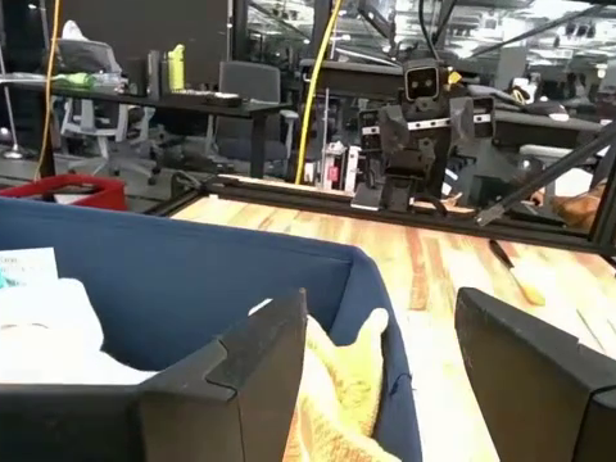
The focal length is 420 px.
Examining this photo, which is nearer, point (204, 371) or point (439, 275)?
point (204, 371)

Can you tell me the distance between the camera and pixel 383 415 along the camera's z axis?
0.534 ft

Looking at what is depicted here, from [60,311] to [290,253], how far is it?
0.455 ft

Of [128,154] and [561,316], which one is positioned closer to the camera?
[561,316]

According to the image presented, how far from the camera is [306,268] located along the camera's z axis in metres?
0.286

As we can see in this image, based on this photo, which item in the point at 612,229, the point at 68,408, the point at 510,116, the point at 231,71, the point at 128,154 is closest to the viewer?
the point at 68,408

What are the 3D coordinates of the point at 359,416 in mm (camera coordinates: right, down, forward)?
(21, 75, 165)

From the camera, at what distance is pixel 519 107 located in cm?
110.4

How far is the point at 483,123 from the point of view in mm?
538

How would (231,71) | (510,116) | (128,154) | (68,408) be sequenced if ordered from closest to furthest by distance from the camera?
1. (68,408)
2. (510,116)
3. (231,71)
4. (128,154)

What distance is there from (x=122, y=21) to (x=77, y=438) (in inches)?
136.07

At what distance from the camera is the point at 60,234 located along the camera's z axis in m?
0.306

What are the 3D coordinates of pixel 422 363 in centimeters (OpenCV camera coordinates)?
(10.8, 12.5, 38.1)

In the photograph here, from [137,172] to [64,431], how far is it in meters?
3.517

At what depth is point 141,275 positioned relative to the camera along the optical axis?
11.95 inches

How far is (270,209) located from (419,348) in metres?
0.444

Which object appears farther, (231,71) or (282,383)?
(231,71)

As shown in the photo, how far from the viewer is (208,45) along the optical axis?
288.8cm

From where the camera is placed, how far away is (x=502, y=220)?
2.578 feet

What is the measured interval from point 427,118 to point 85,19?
320.2 centimetres

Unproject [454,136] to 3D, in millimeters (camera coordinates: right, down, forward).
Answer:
(203, -130, 563)

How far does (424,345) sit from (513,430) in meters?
0.353

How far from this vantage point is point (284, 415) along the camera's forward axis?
80mm
